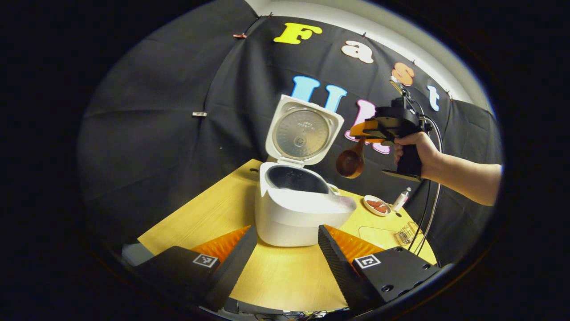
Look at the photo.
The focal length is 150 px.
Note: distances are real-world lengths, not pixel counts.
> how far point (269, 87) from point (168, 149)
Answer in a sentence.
The real-world distance between point (269, 87) and point (168, 149) is approximately 0.729 meters.
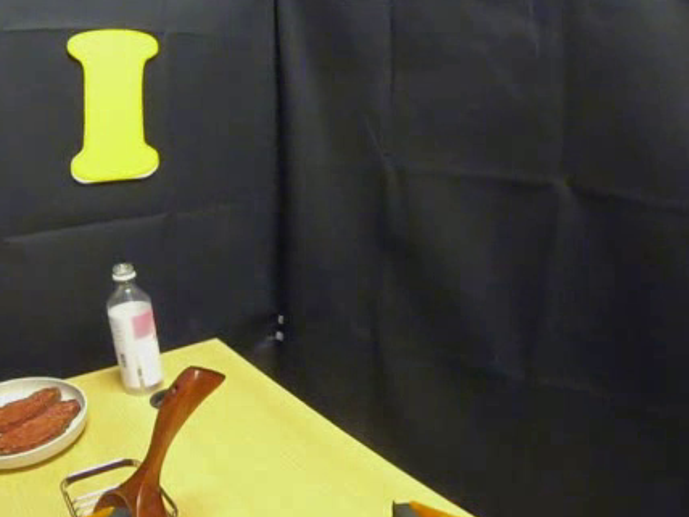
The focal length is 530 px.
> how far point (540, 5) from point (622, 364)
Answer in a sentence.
The real-world distance between point (540, 5) and point (622, 364) is approximately 0.683 meters.
